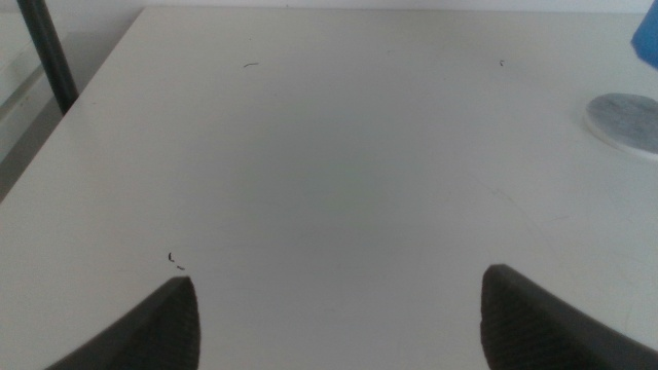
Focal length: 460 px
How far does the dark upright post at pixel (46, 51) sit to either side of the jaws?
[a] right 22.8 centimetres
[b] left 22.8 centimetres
[b]

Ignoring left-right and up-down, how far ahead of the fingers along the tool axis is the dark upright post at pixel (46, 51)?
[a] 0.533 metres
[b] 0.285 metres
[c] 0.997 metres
[b]

